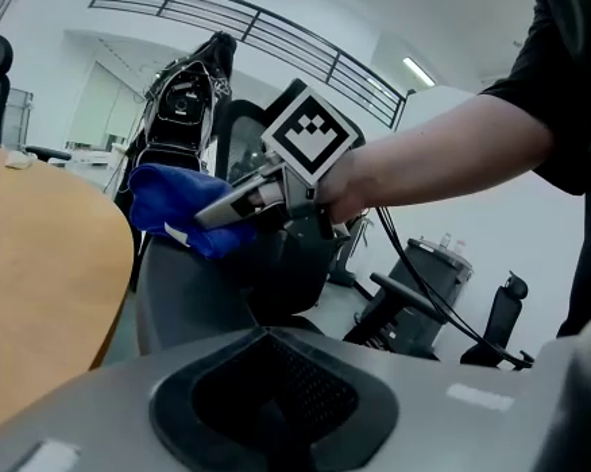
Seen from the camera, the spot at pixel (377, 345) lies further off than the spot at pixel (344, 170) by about 4.6 ft.
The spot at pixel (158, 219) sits 0.6 ft from the camera.
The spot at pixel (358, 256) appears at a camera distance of 10.1 ft.
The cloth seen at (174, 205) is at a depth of 0.6 ft.
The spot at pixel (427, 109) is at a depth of 9.3 ft.
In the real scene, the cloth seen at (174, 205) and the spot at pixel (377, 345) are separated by 6.3 ft, point to point.
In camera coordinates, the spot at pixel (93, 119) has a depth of 9.5 ft.
